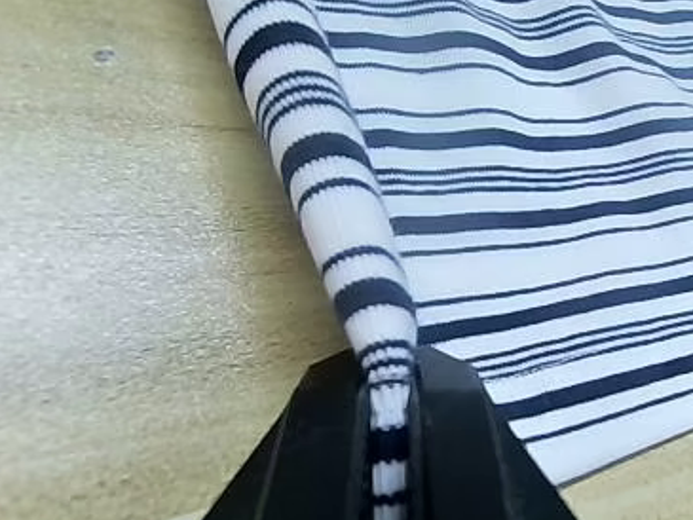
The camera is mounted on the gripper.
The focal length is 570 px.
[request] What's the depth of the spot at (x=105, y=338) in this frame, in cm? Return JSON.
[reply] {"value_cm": 10.2}
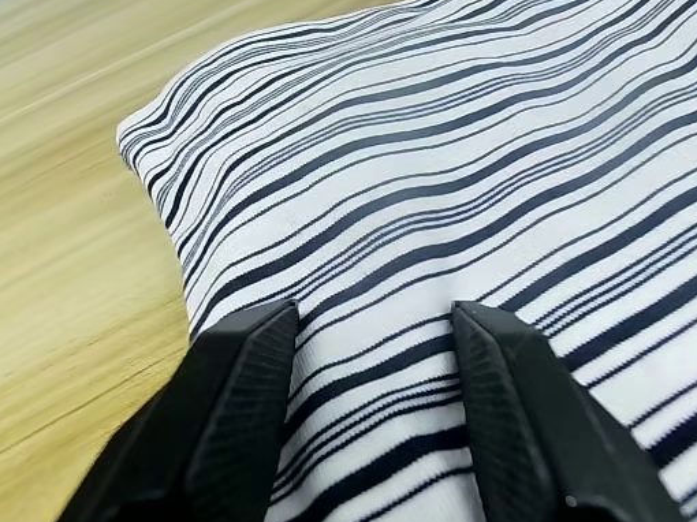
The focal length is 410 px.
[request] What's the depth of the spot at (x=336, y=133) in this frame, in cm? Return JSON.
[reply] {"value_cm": 13.6}
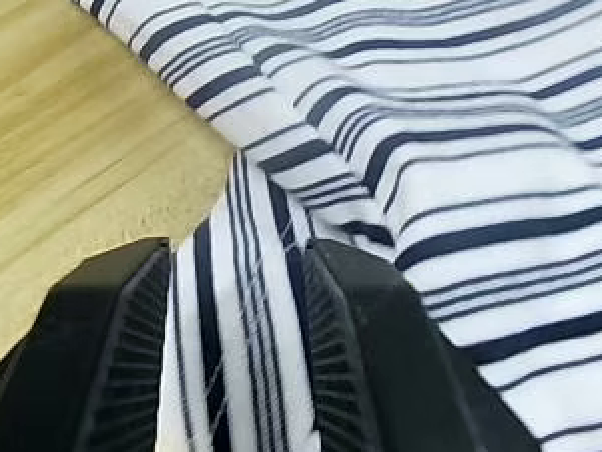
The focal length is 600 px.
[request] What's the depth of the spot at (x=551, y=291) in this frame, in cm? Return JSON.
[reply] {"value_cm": 11.8}
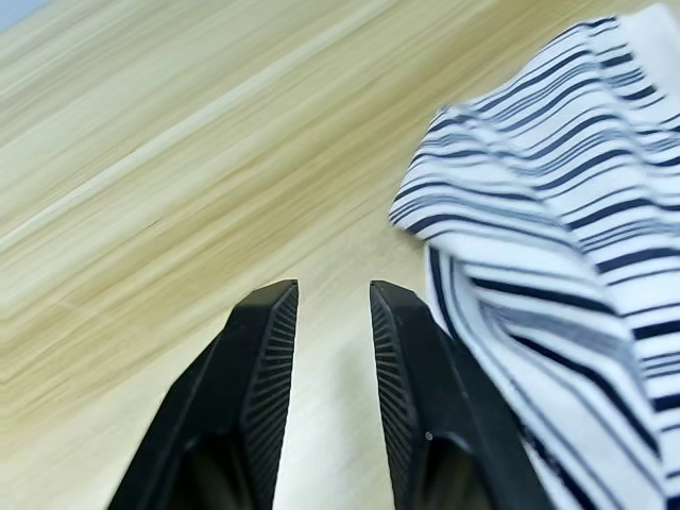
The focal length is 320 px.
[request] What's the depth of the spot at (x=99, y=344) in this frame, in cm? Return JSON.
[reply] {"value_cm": 14.9}
